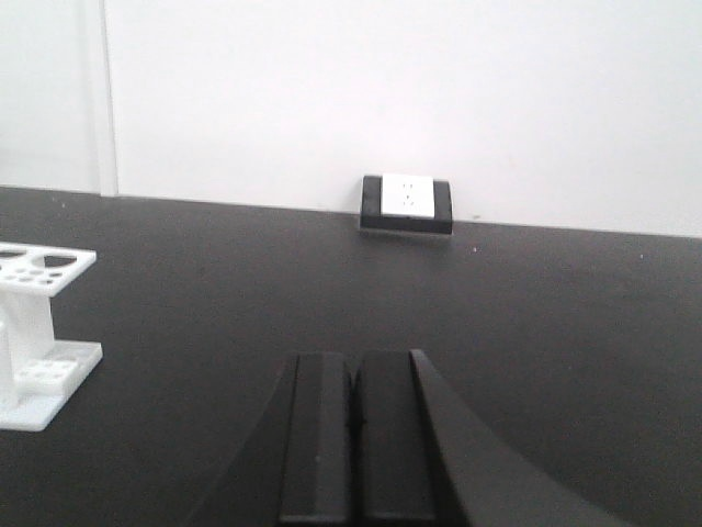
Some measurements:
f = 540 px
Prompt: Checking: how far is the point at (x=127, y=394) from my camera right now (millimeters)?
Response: Approximately 411 mm.

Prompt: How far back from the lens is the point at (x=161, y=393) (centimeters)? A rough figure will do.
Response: About 42 cm.

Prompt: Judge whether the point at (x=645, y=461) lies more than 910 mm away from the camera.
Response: no

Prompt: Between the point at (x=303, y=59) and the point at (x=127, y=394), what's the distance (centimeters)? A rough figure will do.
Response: Best guess: 62 cm.

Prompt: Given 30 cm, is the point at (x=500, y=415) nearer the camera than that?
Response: no

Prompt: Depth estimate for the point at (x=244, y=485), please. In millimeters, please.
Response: Somewhere near 76 mm.

